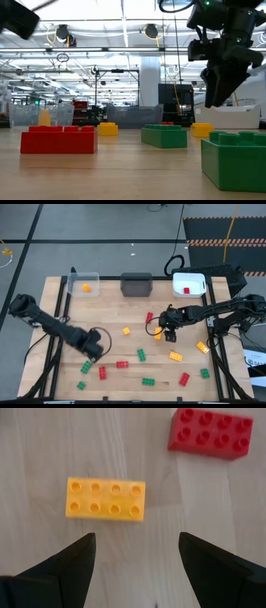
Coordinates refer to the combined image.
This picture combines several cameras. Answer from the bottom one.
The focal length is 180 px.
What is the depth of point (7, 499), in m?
0.161
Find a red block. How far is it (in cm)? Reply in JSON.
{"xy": [210, 433], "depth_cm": 14.3}
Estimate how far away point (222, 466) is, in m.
0.166
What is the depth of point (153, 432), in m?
0.164
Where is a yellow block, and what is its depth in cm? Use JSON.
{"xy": [105, 498], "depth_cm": 14.2}
